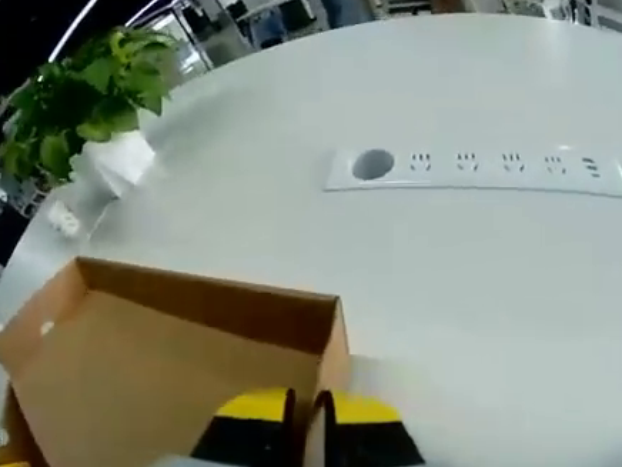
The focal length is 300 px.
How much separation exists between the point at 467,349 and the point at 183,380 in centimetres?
17.0

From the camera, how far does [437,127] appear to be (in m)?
0.275

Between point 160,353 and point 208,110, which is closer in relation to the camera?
point 160,353

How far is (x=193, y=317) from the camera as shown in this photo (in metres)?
0.182

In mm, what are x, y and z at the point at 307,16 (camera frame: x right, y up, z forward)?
(-37, 2885, 3226)

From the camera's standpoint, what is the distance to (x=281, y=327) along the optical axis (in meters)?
0.149

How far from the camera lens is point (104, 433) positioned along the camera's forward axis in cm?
13.6

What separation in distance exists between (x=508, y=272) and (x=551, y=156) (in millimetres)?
135

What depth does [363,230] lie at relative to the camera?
0.229m

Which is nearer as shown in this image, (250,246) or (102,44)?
(250,246)

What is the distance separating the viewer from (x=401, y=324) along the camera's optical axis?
6.84 inches

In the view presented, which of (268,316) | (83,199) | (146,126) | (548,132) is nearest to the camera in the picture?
(268,316)

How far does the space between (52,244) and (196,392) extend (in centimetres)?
72.7

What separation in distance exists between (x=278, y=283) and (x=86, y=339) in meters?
0.192

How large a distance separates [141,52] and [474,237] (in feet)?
1.680

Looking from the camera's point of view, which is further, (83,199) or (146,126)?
(146,126)

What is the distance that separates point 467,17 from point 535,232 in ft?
2.041

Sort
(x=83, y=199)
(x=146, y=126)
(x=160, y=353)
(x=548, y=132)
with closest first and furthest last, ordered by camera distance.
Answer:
(x=160, y=353) → (x=548, y=132) → (x=83, y=199) → (x=146, y=126)

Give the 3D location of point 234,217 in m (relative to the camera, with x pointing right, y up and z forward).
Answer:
(-0.078, 0.016, 0.300)

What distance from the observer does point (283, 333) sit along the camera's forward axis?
15.0cm

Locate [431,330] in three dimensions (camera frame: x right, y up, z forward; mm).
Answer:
(73, -58, 164)

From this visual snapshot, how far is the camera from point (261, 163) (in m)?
0.343

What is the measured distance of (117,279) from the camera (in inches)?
8.29
